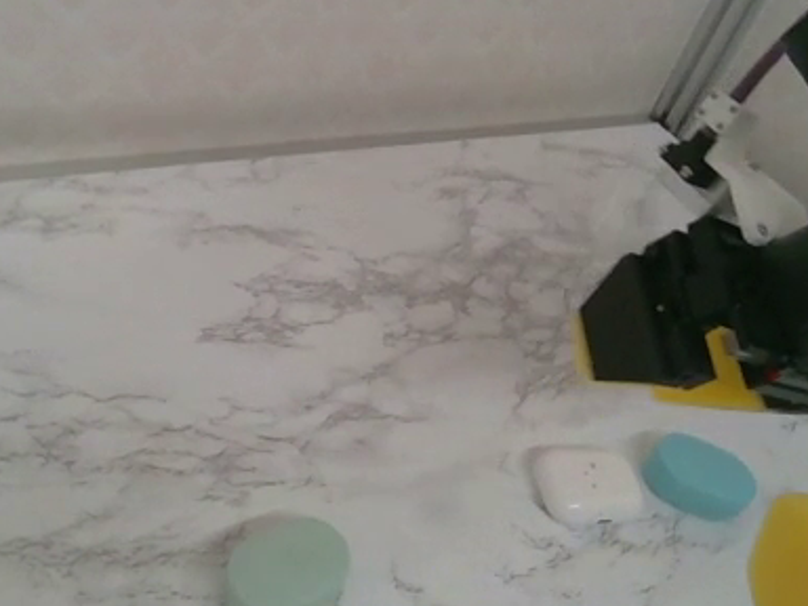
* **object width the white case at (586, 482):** 1.7 inches
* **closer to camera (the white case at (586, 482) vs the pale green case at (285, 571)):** The pale green case
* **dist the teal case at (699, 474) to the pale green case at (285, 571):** 10.0 inches
